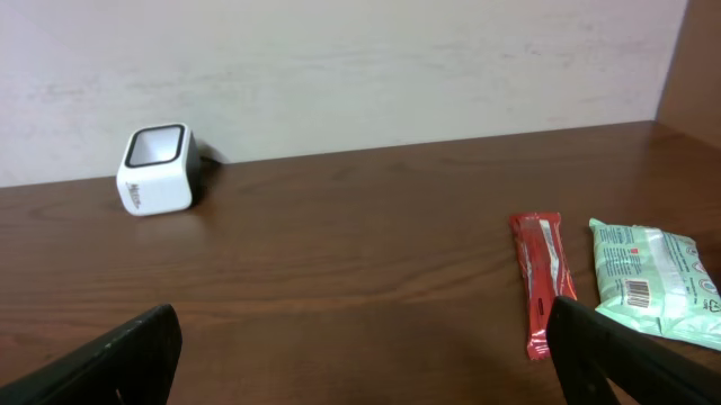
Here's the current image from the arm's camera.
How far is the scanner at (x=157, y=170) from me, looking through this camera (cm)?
~45.1 cm
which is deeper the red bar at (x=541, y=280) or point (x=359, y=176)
point (x=359, y=176)
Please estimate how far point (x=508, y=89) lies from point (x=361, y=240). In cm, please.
~38.6 cm
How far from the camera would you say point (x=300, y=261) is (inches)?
~15.1 in
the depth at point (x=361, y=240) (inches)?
~16.1 in
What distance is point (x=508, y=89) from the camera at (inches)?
~23.6 in
